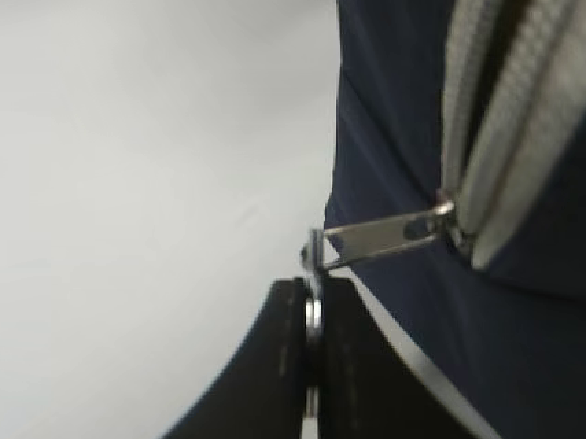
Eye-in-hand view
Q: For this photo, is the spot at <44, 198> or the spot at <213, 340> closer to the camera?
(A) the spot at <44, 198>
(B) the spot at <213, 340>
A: (B) the spot at <213, 340>
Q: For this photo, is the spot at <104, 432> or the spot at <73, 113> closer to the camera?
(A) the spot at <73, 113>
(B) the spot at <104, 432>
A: (B) the spot at <104, 432>
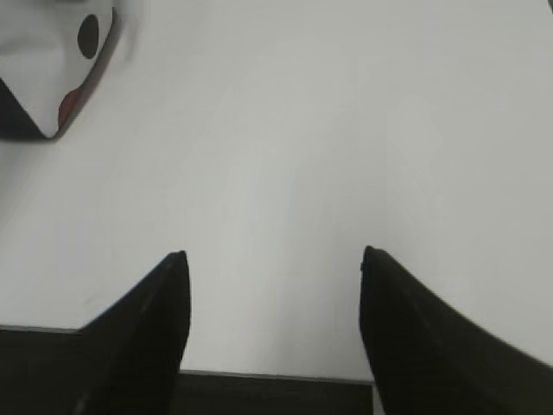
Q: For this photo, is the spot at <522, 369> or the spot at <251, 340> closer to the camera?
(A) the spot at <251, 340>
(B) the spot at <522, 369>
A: (B) the spot at <522, 369>
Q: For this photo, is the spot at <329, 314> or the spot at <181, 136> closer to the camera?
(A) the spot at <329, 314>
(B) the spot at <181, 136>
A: (A) the spot at <329, 314>
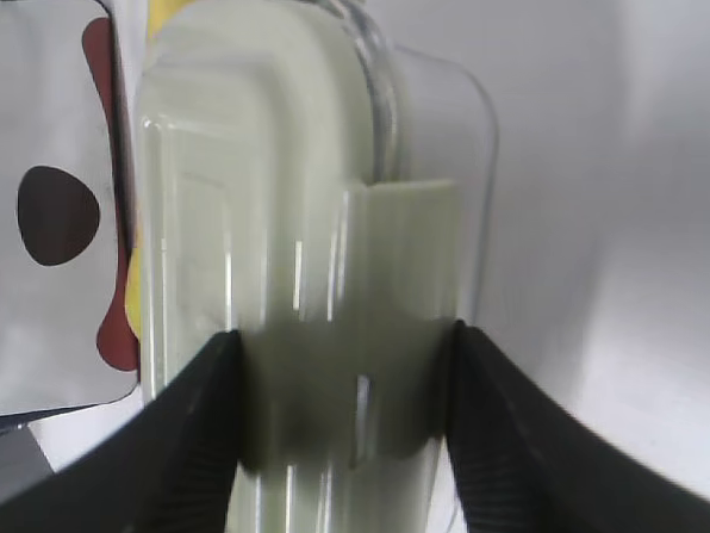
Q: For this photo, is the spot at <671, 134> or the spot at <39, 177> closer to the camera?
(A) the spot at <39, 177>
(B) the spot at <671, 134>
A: (B) the spot at <671, 134>
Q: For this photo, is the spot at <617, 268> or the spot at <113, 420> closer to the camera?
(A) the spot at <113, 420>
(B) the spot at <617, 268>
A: (B) the spot at <617, 268>
